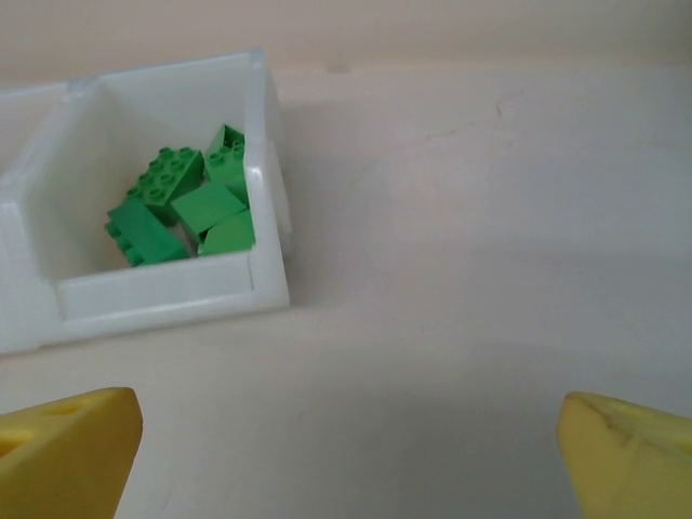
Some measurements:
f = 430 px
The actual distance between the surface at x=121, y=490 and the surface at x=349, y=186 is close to 0.237 m.
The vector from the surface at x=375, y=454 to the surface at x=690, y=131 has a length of 0.318 m.
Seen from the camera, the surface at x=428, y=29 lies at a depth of 0.409 m.
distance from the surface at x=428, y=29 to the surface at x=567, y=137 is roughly 0.185 m
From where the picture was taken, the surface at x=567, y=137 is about 0.311 m away.
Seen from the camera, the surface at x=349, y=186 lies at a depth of 0.298 m.
